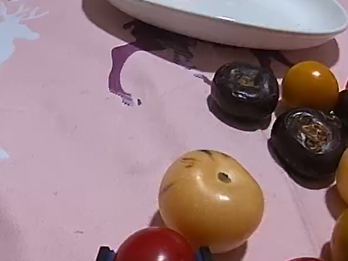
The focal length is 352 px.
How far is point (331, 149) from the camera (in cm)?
16.3
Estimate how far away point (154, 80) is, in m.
0.22
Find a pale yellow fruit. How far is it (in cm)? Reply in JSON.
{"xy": [211, 200], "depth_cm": 12.3}
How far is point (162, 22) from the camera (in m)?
0.24
